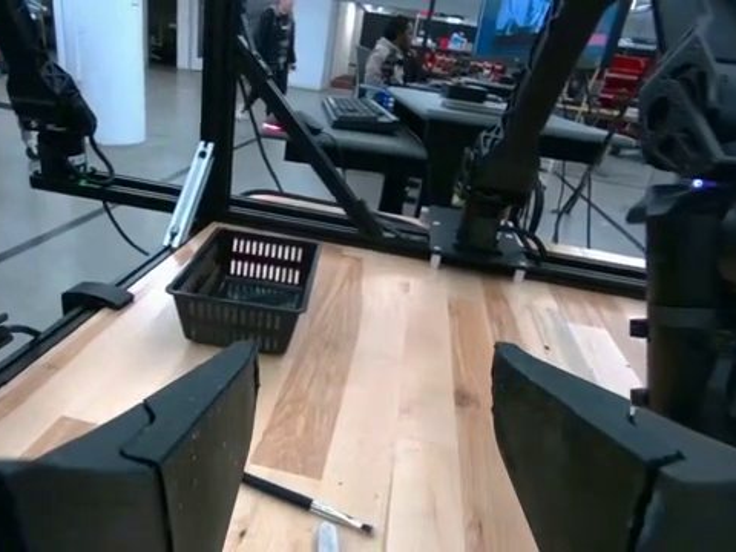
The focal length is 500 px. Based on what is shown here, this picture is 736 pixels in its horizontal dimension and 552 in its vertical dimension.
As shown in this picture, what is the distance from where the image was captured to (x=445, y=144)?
3.499 ft

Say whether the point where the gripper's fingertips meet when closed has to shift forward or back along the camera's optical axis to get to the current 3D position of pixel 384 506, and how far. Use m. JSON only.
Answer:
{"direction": "forward", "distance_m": 0.188}

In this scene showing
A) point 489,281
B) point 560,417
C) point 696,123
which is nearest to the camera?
point 560,417

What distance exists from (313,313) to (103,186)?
418 mm

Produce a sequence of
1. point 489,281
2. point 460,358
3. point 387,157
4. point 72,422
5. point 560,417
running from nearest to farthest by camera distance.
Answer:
1. point 560,417
2. point 72,422
3. point 460,358
4. point 489,281
5. point 387,157

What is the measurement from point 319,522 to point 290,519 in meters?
0.017

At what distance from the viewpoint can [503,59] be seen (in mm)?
1211

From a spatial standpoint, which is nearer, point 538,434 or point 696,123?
point 538,434

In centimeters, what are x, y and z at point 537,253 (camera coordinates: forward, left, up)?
(68.6, -22.4, 3.0)

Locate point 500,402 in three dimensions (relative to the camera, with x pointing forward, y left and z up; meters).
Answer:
(0.098, -0.025, -0.024)

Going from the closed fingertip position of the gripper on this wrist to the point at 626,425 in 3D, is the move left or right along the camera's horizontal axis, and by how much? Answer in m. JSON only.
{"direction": "right", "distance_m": 0.035}

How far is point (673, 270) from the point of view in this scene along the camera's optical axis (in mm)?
254

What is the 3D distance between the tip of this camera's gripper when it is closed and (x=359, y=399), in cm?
28.6

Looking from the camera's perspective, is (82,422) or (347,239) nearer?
(82,422)

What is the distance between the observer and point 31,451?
0.922 feet

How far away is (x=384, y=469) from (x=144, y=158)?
396.7cm

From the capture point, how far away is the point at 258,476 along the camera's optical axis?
0.299 m

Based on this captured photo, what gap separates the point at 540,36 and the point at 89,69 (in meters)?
4.175

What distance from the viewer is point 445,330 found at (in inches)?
20.04

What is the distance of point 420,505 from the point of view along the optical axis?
0.992ft

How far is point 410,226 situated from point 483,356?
0.307 m

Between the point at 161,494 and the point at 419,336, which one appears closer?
the point at 161,494

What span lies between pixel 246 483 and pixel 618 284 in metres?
0.552

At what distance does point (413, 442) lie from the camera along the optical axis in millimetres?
351

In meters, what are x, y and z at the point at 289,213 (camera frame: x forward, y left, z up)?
(0.717, 0.116, 0.090)

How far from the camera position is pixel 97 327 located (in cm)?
40.7

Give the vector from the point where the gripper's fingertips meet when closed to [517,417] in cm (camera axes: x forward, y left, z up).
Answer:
(-1.8, -2.6, -0.7)
